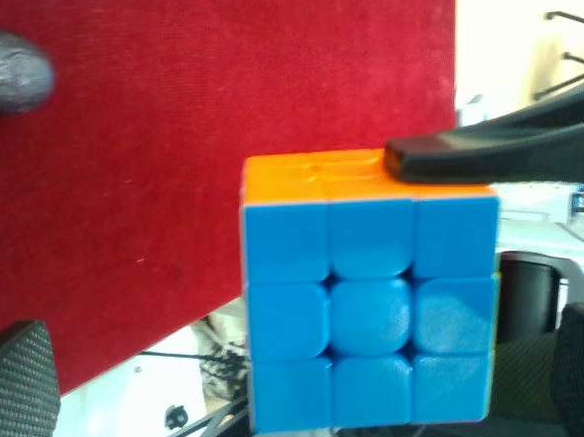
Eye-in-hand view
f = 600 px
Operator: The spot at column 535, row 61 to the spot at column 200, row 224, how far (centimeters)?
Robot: Best guess: 371.2 centimeters.
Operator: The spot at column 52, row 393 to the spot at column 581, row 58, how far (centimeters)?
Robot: Best guess: 432.5 centimeters.
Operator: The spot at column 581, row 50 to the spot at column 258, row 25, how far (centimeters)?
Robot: Best guess: 393.0 centimeters.
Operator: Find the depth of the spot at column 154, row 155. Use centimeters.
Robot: Depth: 42.2 centimeters.
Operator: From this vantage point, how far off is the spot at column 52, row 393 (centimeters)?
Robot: Looks like 11.8 centimeters.
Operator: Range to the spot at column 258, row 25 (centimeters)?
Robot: The spot at column 258, row 25 sits about 50.4 centimeters away.
